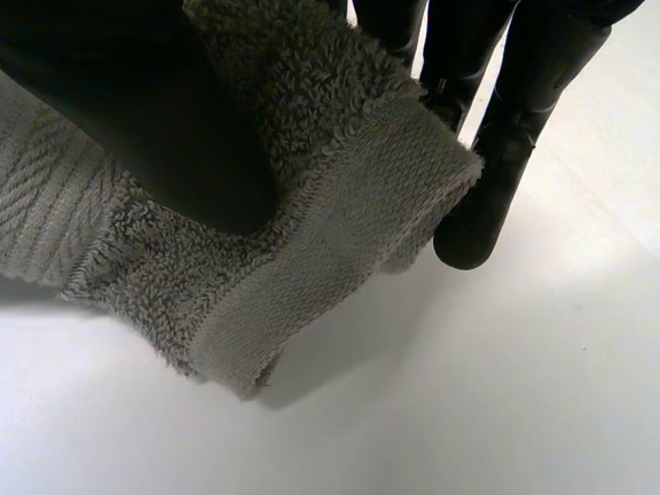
From where the picture was taken, the surface at (410, 282) is about 15 inches away.
The z-distance from the camera to the surface at (309, 352) is 14 inches.
The surface at (23, 311) appears at a camera distance of 13 inches.
The surface at (42, 330) has a depth from the camera of 13 inches.
By my estimate, the surface at (325, 363) is 13 inches from the camera.
